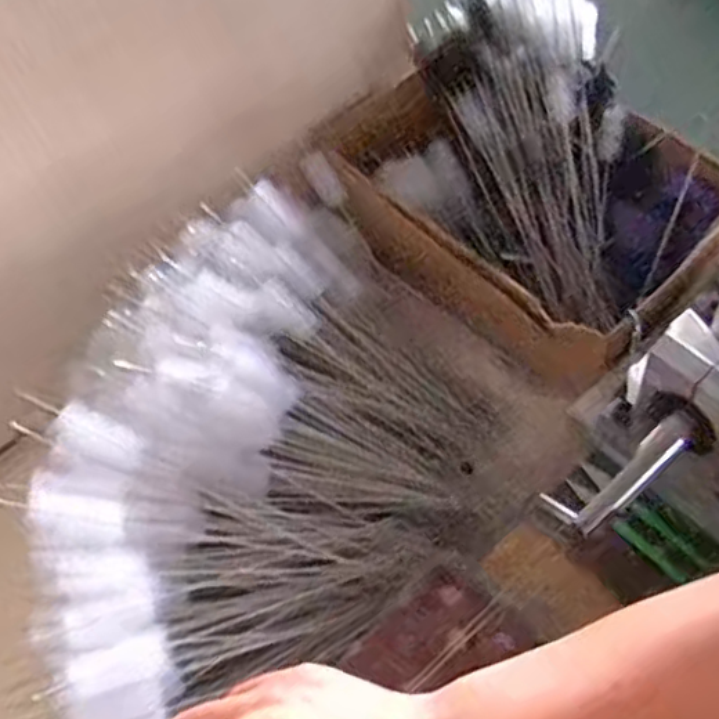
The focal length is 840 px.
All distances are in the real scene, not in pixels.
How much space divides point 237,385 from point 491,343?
22.2cm

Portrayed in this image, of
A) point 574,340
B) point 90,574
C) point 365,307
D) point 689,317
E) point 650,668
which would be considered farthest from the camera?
point 365,307

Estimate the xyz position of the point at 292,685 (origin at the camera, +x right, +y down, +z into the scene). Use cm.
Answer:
(-2.4, 12.0, 30.8)

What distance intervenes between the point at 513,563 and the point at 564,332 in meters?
0.155

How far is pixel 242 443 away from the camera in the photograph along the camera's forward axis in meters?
0.486

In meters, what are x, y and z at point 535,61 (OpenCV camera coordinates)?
(0.134, -0.220, 0.640)

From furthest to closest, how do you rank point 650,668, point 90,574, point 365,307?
point 365,307
point 90,574
point 650,668

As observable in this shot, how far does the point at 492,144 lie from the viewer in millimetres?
650

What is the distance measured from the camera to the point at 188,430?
1.577ft

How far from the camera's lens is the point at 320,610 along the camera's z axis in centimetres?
48.3

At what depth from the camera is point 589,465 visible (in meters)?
0.521

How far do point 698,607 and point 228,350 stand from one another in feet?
0.963

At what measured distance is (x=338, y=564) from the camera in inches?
19.45

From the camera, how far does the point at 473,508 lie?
55.0 centimetres

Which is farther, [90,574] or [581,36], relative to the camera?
[581,36]

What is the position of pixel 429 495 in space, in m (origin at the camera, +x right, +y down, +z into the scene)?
(0.046, 0.089, 0.543)

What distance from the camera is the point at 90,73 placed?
58.3 centimetres

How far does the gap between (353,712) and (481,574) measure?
19.7cm

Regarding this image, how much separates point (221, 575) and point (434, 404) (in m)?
0.191

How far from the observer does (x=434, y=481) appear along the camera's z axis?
55.2cm

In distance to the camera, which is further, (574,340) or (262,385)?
(574,340)

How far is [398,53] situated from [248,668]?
45.7 cm
